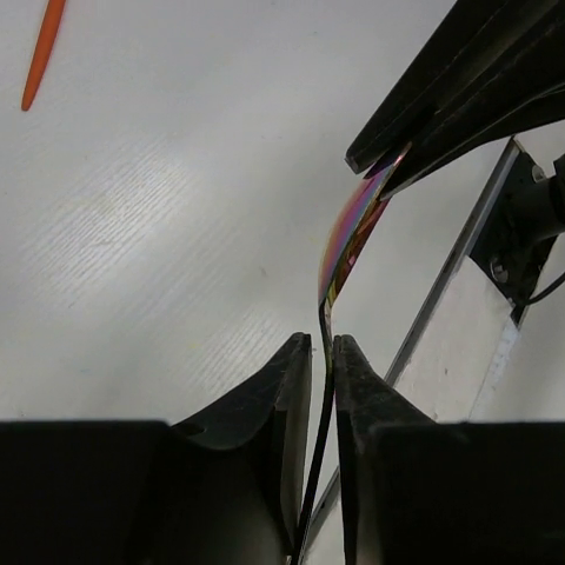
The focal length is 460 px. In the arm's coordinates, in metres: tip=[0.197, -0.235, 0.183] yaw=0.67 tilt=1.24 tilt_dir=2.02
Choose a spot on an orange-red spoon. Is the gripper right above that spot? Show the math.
Orange-red spoon: pixel (52, 17)
Where the gripper would land: (179, 381)
Gap right in the picture ≈ -0.104 m
Gap up in the picture ≈ 0.221 m
Picture right, in the arm's axes = (cos(yaw), sin(yaw)) = (cos(0.67), sin(0.67)) = (0.784, 0.621)
Picture up, in the arm's axes = (-sin(yaw), cos(yaw)) = (-0.621, 0.784)
Move = gap right * picture right + gap up * picture up = -0.104 * (0.784, 0.621) + 0.221 * (-0.621, 0.784) = (-0.219, 0.109) m
Goal = tip + move = (0.197, -0.235) + (-0.219, 0.109) = (-0.022, -0.126) m
Length of the move = sqrt((-0.219)^2 + 0.109^2) = 0.245 m
Lined up (within 0.02 m)? 0.245 >= 0.02, so no
